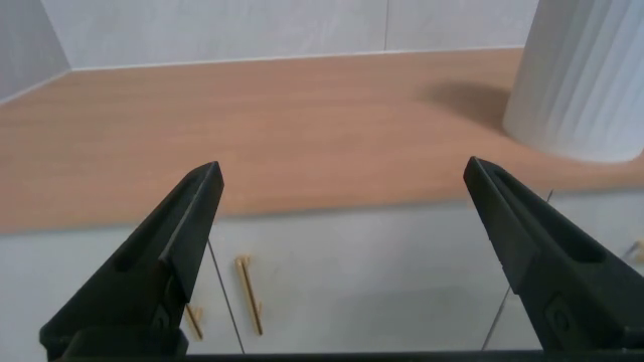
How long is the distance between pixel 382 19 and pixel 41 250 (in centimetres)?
78.2

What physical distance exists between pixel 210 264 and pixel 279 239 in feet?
0.281

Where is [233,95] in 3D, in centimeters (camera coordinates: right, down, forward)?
(-15.6, -16.7, 59.6)

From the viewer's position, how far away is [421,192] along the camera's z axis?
1.097 feet

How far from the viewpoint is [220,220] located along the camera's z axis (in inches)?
12.89

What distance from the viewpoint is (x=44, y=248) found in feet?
1.085

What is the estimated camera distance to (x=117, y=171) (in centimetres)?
39.0

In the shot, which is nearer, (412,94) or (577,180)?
(577,180)

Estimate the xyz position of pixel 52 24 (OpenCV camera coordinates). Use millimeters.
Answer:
(-596, -363, 724)

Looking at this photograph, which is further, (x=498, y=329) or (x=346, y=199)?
(x=498, y=329)

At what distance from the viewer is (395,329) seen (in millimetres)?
496

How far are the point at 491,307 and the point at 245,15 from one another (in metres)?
0.765

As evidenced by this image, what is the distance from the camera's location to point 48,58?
2.336ft

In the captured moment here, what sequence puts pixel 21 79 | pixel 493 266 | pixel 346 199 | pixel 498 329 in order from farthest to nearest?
pixel 21 79 > pixel 498 329 > pixel 493 266 > pixel 346 199

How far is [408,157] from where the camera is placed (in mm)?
391

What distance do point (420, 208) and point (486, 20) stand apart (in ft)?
2.310

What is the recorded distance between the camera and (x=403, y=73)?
0.674m
